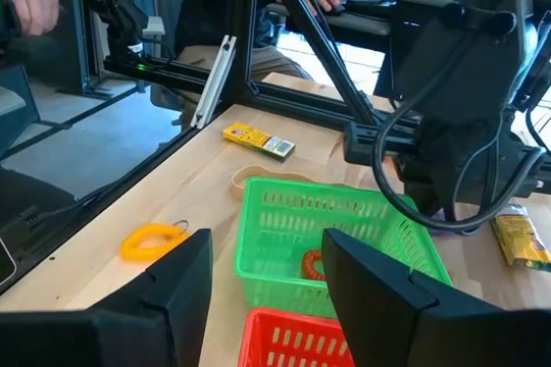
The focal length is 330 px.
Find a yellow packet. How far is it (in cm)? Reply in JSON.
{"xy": [527, 254], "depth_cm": 30.6}
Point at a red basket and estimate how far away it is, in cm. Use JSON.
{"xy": [289, 339], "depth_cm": 20.7}
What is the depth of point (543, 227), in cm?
36.8
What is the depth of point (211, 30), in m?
1.248
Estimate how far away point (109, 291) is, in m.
0.267
